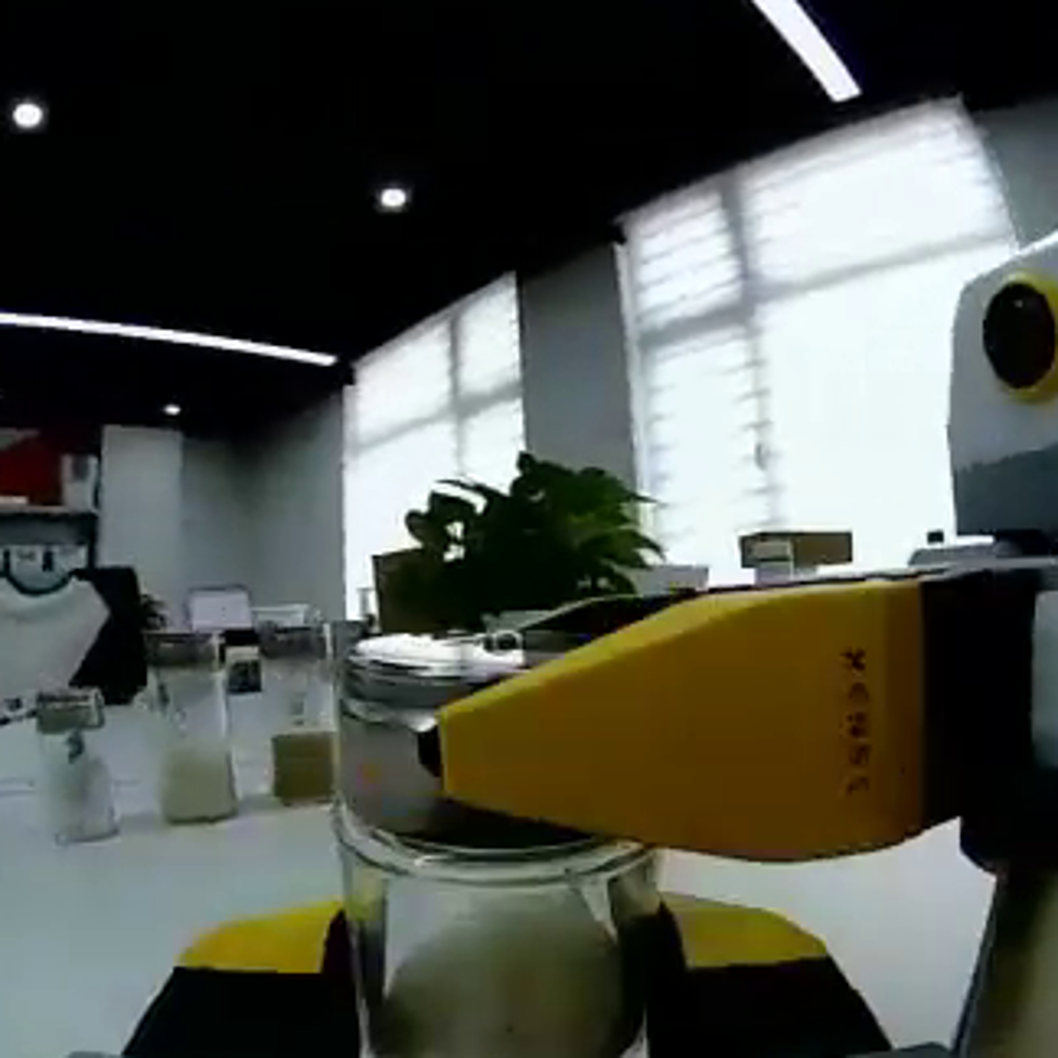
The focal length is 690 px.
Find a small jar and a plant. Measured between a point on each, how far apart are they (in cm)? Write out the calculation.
Small jar: at (184, 664), depth: about 38.7 cm
Plant: at (556, 540), depth: about 93.1 cm
Offset across the image: about 29.1 cm
Depth offset = 93.1 - 38.7 = 54.4 cm
Distance = sqrt(offset across the image^2 + depth offset^2) = sqrt(29.1^2 + 54.4^2) = 61.7 cm
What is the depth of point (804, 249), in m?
2.215
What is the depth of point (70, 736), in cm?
33.0
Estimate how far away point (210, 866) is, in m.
0.312
